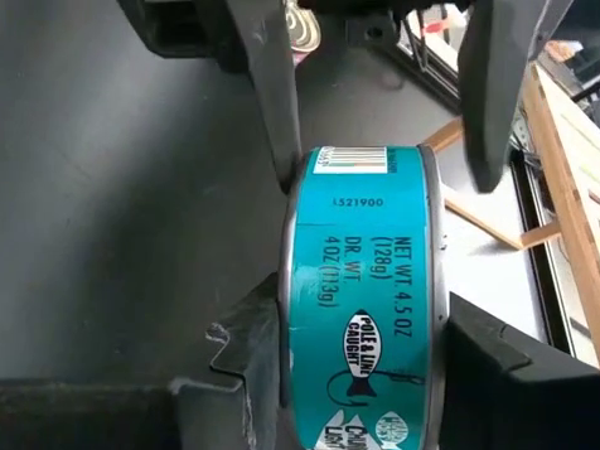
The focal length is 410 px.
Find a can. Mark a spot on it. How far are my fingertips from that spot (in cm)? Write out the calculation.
Where the fingertips would meet: pixel (353, 297), depth: about 10.9 cm
Can: pixel (362, 298), depth: about 8.4 cm
Forward = object depth - fingertip depth = 8.4 - 10.9 = -2.5 cm
Right of the fingertips: about -0.1 cm
Down from the fingertips: about -0.4 cm
Total distance = sqrt(forward^2 + right^2 + down^2) = sqrt((-2.5)^2 + (-0.1)^2 + (-0.4)^2) = 2.5 cm
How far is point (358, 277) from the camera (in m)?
0.085
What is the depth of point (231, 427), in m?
0.056
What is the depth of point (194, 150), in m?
0.308
